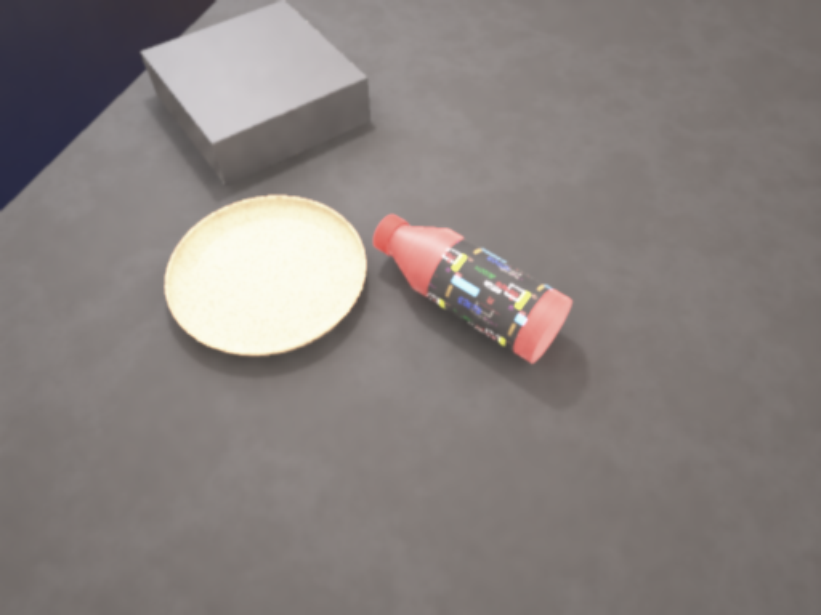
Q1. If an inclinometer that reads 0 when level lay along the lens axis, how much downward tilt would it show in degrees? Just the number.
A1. 56

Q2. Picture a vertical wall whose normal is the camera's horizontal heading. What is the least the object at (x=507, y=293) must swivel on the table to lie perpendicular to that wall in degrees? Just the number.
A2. 52

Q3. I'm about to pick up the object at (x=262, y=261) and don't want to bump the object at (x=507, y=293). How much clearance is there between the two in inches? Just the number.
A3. 0.4

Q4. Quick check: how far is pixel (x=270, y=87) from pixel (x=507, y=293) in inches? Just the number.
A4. 12.1

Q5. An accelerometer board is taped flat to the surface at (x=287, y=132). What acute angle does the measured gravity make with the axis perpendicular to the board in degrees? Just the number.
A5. 90

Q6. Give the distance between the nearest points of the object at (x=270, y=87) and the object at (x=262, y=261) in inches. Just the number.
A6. 1.6

